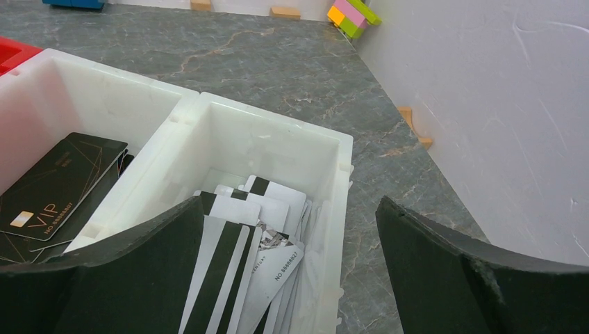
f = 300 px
How much more must the gripper move forward for its fingers to be level with the white bin at <221, 140>?
a) 24 millimetres
b) 91 millimetres
c) 46 millimetres
d) 12 millimetres
b
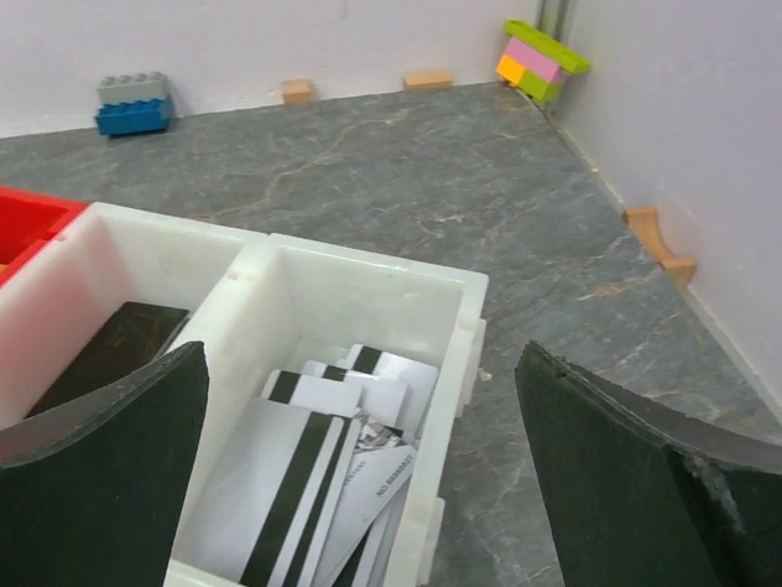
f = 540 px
How much more must the gripper move forward for its fingers to be level with the white bin at <128, 253>?
a) 434 millimetres
b) 252 millimetres
c) 146 millimetres
d) 85 millimetres
c
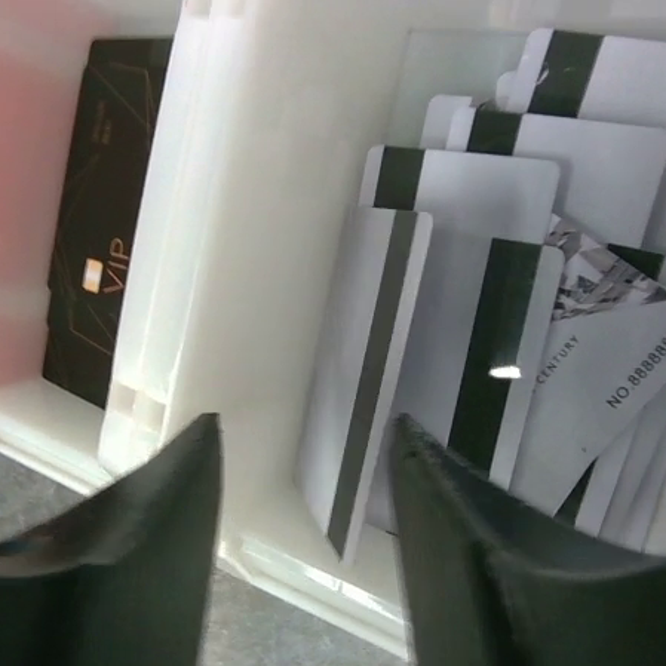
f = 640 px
How much more must the gripper move forward for its fingers to be level with the white bin at <294, 66>?
a) 29 millimetres
b) 14 millimetres
c) 60 millimetres
d) 7 millimetres
c
